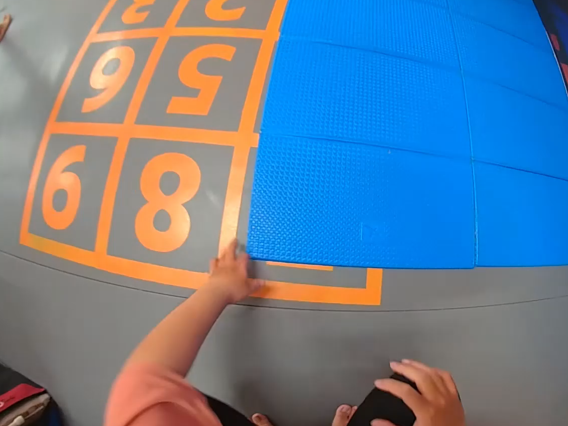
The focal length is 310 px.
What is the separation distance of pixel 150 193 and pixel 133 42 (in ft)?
1.89

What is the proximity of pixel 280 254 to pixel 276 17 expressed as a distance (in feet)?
2.54

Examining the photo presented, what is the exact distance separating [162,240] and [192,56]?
0.56m

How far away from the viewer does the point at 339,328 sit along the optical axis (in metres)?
0.73

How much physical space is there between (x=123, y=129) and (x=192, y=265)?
46.7 cm

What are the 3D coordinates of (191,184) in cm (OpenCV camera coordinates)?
(-24.6, -7.2, 78.8)

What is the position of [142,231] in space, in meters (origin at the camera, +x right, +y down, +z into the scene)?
(-0.380, 0.050, 0.758)

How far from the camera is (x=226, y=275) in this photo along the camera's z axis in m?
0.58

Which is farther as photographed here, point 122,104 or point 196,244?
point 122,104

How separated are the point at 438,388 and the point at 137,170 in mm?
849

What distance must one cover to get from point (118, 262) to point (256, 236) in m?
0.37

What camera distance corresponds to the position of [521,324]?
750 millimetres

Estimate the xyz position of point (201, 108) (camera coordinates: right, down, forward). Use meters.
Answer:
(-0.245, -0.289, 0.829)

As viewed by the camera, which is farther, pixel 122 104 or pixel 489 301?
pixel 122 104

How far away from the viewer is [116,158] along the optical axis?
80.4 cm

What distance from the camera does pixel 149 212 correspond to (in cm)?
76.7

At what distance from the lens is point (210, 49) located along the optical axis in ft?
2.84

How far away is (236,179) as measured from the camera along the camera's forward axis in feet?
2.58

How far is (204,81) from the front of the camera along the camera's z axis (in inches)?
33.24

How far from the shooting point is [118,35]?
92.7cm
